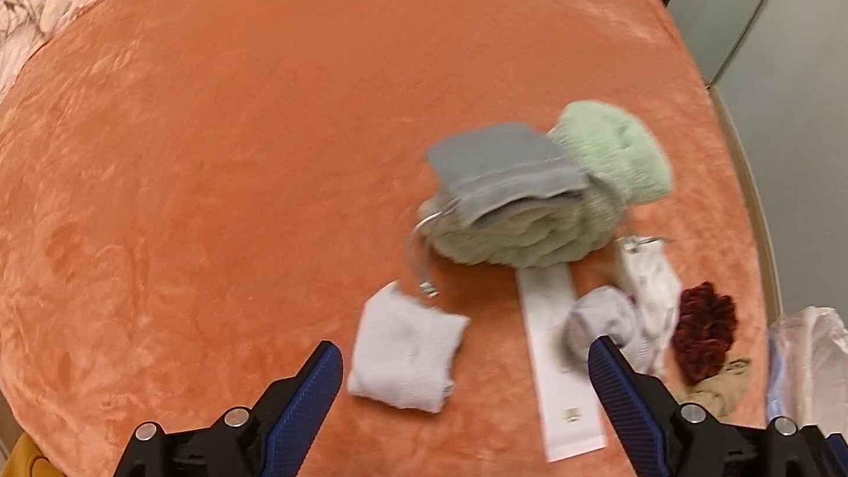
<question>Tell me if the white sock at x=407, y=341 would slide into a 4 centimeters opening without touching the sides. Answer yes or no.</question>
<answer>no</answer>
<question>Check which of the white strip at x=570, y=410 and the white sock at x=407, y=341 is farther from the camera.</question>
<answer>the white strip</answer>
